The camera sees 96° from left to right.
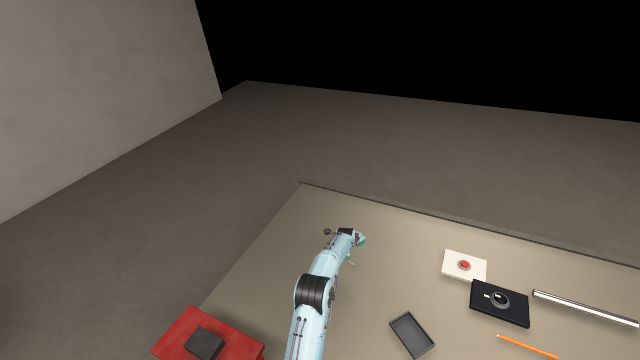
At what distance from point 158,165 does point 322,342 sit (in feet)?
12.462

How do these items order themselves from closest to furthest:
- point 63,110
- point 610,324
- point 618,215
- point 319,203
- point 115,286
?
1. point 610,324
2. point 319,203
3. point 115,286
4. point 618,215
5. point 63,110

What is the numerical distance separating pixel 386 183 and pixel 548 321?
211.3cm

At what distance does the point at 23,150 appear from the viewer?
317.9 cm

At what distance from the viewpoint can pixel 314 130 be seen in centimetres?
431.9

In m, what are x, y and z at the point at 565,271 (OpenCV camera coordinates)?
(1.144, 0.426, 1.357)

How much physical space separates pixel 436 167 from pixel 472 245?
79.53 inches

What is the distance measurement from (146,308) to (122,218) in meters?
1.268

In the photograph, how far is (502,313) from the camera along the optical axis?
1201 millimetres

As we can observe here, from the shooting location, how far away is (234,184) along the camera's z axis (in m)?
3.404

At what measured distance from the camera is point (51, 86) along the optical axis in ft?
10.738

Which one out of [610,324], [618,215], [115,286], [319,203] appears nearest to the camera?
[610,324]

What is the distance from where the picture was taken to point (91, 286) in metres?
2.426

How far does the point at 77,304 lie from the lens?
2302 millimetres

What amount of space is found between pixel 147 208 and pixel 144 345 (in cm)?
157.6

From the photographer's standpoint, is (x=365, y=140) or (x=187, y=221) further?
(x=365, y=140)

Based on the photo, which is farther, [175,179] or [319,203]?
[175,179]

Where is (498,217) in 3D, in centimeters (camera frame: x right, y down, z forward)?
(166.2, 34.9, 271.1)

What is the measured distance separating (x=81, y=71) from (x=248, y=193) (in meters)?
2.535

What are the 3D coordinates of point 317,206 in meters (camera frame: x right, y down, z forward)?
(-0.016, 0.166, 1.829)

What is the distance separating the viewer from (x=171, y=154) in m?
4.058

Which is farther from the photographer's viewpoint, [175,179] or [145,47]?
[145,47]

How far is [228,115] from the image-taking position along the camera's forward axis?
496.5 cm
